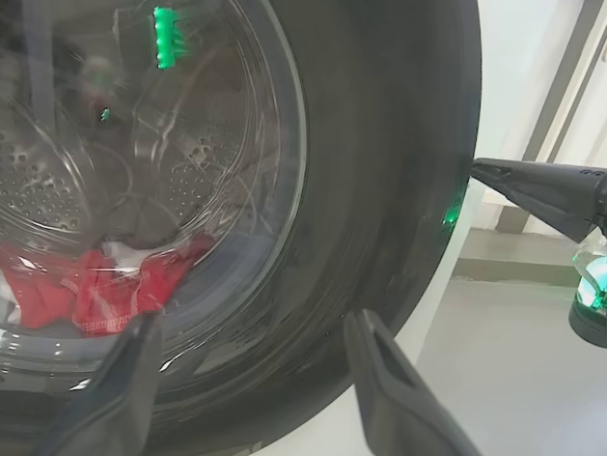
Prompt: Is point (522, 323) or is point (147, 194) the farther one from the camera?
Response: Point (522, 323)

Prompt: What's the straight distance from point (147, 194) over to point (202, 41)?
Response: About 13 centimeters

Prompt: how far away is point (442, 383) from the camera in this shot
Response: About 93 centimeters

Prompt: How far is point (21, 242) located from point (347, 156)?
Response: About 26 centimeters

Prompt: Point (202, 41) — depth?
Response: About 28 centimeters

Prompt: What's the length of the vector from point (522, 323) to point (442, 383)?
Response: About 45 centimeters

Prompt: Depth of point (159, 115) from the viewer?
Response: About 32 centimeters

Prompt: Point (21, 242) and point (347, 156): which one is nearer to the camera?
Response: Point (347, 156)

